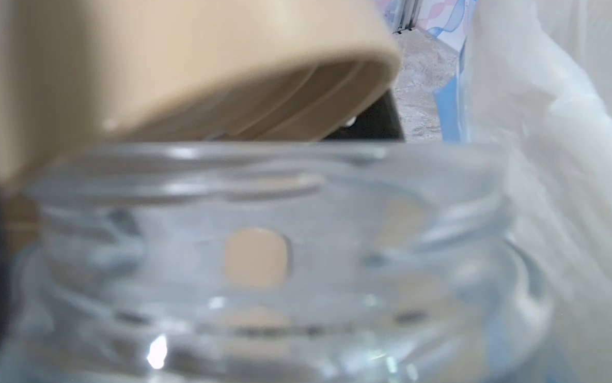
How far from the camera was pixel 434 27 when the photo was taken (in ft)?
2.590

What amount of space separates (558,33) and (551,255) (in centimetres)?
17.1

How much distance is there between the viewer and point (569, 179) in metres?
0.108

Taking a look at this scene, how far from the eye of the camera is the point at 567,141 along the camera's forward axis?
0.108 m

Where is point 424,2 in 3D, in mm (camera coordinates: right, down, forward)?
(261, -394, 788)

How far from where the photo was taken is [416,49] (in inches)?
28.59

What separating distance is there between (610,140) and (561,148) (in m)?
0.012

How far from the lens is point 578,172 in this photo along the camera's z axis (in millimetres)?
105

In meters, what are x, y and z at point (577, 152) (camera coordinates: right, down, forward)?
(0.077, -0.011, 0.105)

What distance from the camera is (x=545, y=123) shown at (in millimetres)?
116

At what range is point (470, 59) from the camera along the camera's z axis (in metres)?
0.167

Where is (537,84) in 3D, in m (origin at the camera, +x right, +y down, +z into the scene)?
(0.076, -0.033, 0.121)

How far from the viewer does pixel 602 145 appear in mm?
100

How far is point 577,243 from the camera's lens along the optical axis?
108mm

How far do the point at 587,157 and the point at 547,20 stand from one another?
0.158m
